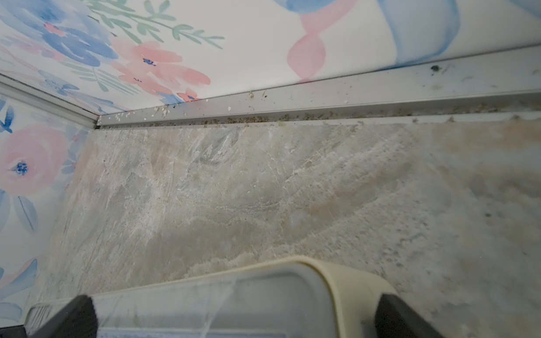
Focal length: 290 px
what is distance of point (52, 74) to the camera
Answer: 40.9 centimeters
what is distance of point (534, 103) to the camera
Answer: 13.0 centimeters
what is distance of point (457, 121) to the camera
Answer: 13.9 centimeters
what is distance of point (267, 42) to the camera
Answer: 19.3 centimeters
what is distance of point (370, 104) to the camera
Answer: 18.0 centimeters
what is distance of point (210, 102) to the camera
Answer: 31.0 centimeters
